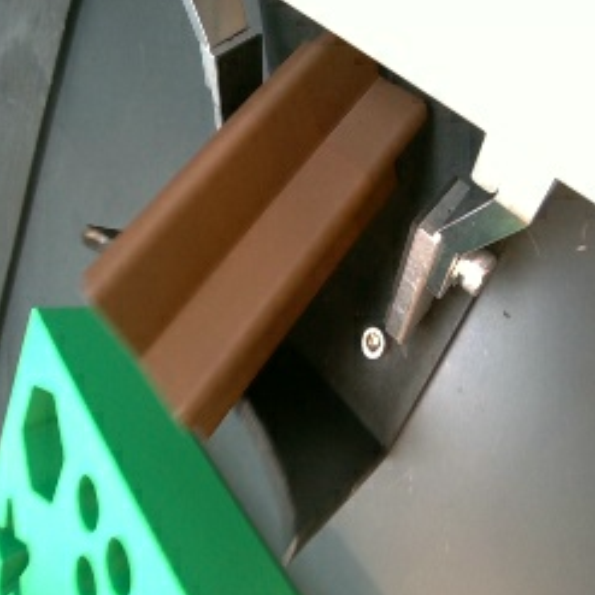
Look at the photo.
In camera coordinates, pixel (92, 66) has a depth of 28 cm.
In camera coordinates, pixel (381, 232) has a depth of 15 cm.
In camera coordinates, pixel (32, 442) has a depth of 23 cm.
